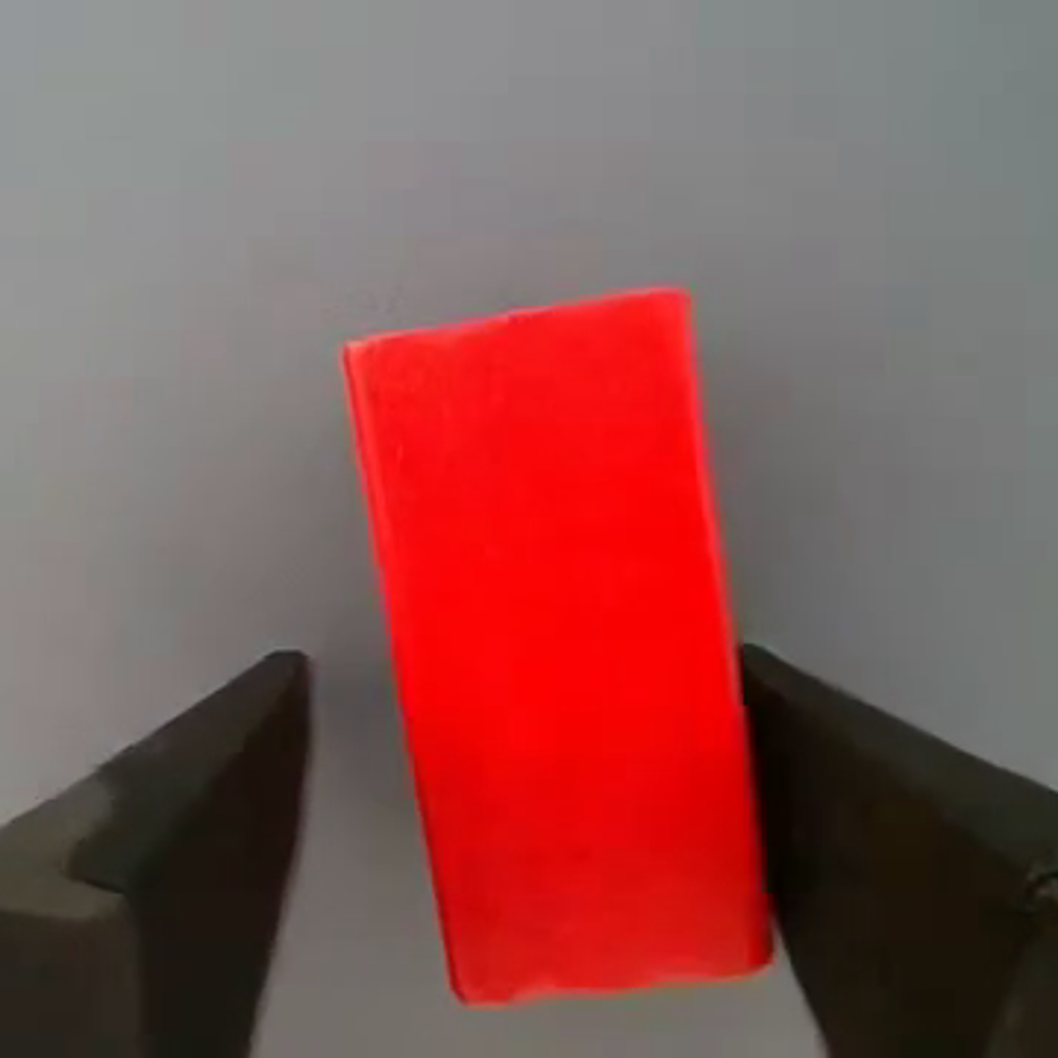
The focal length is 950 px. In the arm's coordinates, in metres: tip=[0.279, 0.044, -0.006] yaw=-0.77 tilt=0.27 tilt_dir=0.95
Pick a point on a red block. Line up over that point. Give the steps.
Red block: pixel (556, 633)
Where the gripper would land: (509, 704)
Offset right in the image ≈ 0.003 m
Offset up in the image ≈ 0.013 m
Image right, in the arm's axes = (cos(yaw), sin(yaw)) = (cos(-0.77), sin(-0.77)) = (0.718, -0.696)
Image up, in the arm's axes = (-sin(yaw), cos(yaw)) = (0.696, 0.718)
Move = offset right · image right + offset up · image up = 0.003 · (0.718, -0.696) + 0.013 · (0.696, 0.718) = (0.011, 0.007) m
Target = tip + move = (0.279, 0.044) + (0.011, 0.007) = (0.290, 0.051) m
Length of the move = √(0.011² + 0.007²) = 0.013 m
Lined up before moving (within 0.02 m)? 0.013 < 0.02, so yes
